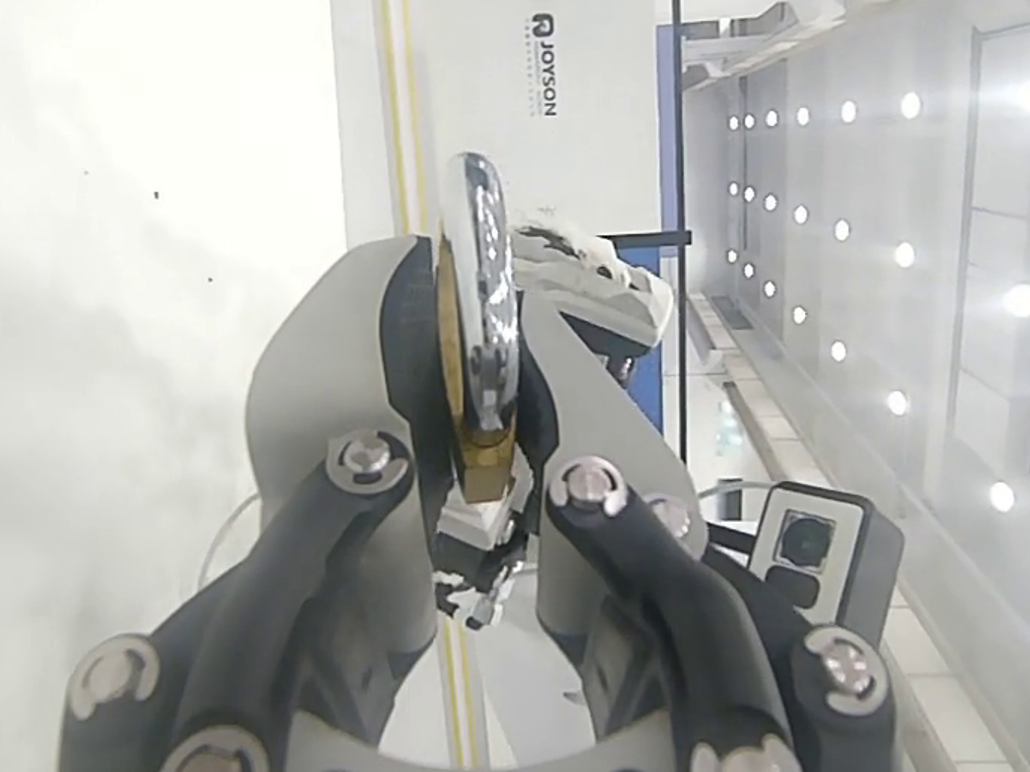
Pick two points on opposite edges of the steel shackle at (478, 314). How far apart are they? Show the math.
Physical size ≈ 5.6 cm
Edges: (473, 151), (485, 504)
Size in pixels = √((485 − 473)² + (504 − 151)²) = 353 px
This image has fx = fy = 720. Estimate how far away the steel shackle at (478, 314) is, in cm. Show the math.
Distance = focal length × physical size ÷ size in pixels = 720 × 5.6 ÷ 353 = 11.4 cm
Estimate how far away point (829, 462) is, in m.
6.39
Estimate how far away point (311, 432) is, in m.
0.10
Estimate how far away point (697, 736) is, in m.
0.06
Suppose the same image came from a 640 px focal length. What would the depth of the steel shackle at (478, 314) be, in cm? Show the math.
Distance = focal length × physical size ÷ size in pixels = 640 × 5.6 ÷ 353 = 10.2 cm
